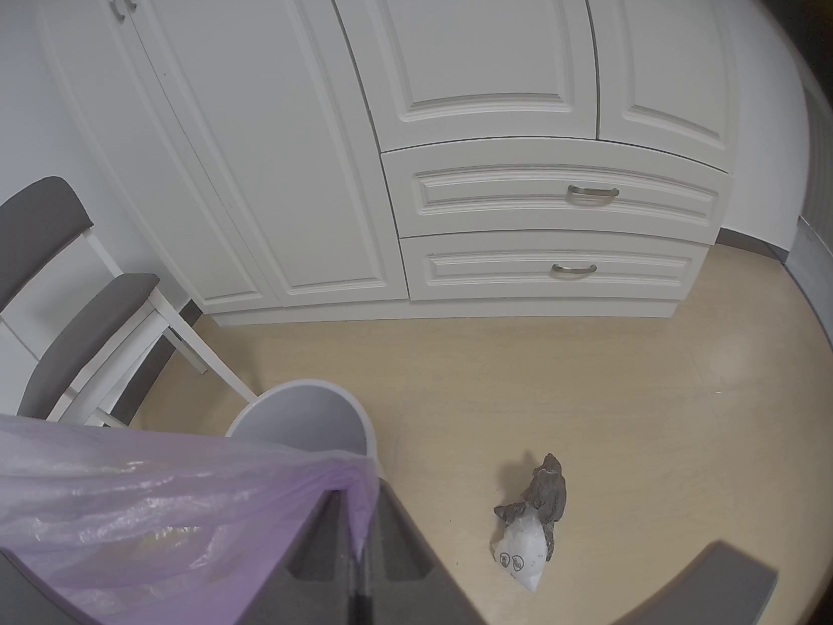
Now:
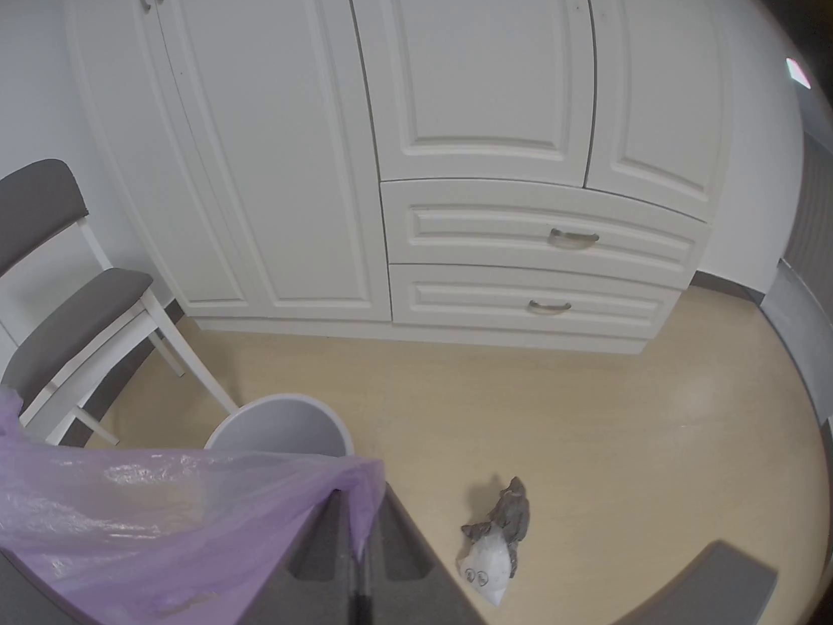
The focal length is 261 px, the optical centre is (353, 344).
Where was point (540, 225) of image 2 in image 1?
[555, 182]
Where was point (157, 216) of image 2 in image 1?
[162, 218]
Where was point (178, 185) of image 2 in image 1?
[178, 185]
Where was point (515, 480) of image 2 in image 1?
[549, 457]
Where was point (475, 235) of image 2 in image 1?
[488, 198]
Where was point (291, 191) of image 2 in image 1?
[291, 174]
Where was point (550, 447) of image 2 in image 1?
[584, 420]
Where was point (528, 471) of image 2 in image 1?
[562, 447]
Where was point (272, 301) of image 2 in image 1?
[286, 290]
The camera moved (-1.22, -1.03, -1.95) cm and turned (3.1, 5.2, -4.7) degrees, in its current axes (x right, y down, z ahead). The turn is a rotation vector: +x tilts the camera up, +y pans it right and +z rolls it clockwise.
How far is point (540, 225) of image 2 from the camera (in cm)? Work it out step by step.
In image 1: (555, 182)
Lens distortion: too large to triangulate
Depth by eye ≈ 41.8 cm
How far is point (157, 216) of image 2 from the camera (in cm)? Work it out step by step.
In image 1: (162, 218)
Lens distortion: too large to triangulate
Depth by eye ≈ 60.9 cm
